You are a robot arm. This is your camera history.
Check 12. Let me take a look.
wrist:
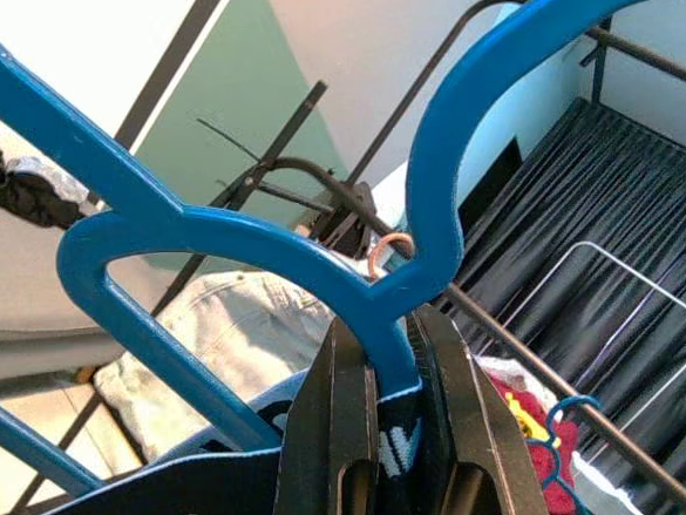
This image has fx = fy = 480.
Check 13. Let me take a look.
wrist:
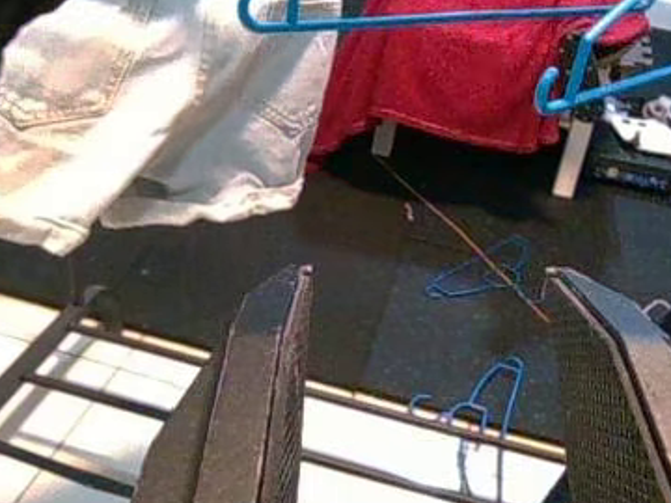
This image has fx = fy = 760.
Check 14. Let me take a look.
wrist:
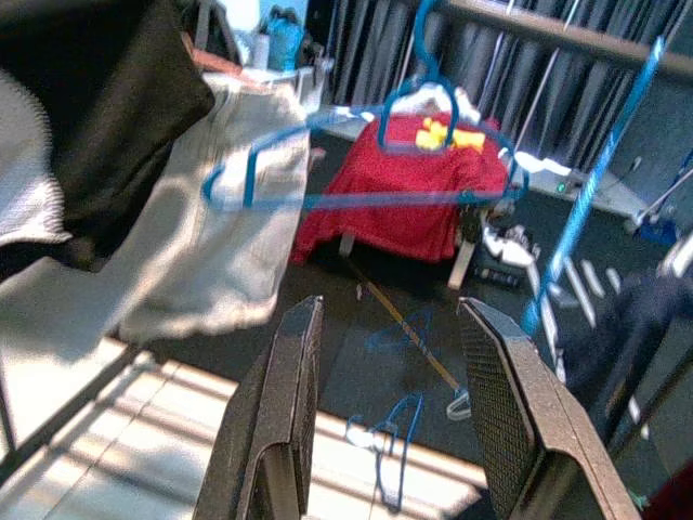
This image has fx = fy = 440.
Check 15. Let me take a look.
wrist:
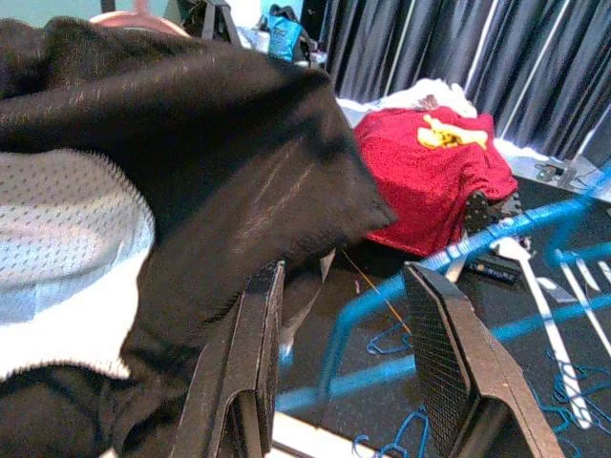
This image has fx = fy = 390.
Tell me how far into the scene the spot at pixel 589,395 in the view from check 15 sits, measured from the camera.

The spot at pixel 589,395 in the view from check 15 sits about 1012 millimetres away.

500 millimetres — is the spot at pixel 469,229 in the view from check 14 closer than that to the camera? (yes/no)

No

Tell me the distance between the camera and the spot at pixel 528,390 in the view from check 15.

Estimated at 67 millimetres.

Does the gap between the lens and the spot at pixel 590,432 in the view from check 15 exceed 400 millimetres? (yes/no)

Yes

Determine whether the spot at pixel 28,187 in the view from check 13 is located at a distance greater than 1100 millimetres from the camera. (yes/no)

No

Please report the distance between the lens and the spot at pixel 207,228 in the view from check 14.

The camera is 428 millimetres from the spot at pixel 207,228 in the view from check 14.

